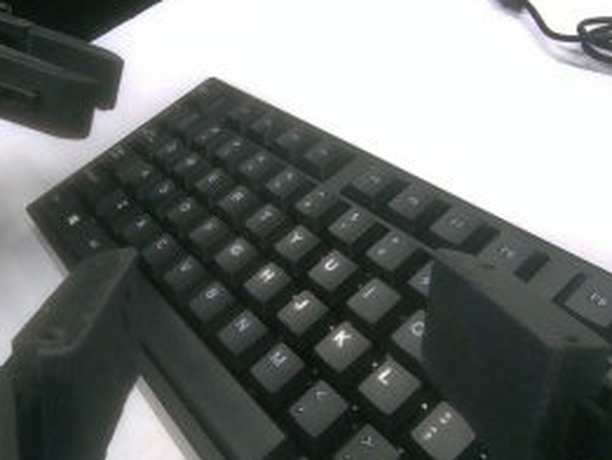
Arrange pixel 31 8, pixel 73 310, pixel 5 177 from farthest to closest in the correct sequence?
pixel 31 8
pixel 5 177
pixel 73 310

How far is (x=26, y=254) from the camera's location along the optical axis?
24.4 cm

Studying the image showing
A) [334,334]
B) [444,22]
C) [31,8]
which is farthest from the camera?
[31,8]

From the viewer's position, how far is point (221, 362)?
0.561 ft

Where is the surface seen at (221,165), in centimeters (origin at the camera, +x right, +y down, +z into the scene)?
(-4.0, -3.0, 23.6)

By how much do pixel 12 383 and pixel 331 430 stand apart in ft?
0.34

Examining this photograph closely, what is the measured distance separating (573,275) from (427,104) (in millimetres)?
131

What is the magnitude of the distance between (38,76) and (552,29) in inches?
9.84

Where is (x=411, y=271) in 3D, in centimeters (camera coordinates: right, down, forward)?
(3.5, 1.4, 17.9)

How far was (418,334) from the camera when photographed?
0.522 feet

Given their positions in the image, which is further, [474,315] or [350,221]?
[350,221]

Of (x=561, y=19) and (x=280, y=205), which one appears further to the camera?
(x=561, y=19)

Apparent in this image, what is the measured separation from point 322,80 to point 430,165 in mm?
96

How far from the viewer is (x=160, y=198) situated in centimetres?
22.5

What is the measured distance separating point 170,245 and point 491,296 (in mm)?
147

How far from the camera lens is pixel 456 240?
0.18 m

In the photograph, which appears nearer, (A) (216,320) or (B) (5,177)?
(A) (216,320)

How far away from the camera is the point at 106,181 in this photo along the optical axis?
0.794 ft

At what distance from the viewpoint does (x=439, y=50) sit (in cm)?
30.0

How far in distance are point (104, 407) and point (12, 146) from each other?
30.3cm

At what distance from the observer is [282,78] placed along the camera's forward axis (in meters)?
0.31

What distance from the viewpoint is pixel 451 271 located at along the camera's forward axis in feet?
0.31

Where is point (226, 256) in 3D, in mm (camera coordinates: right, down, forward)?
(-31, 10, 194)
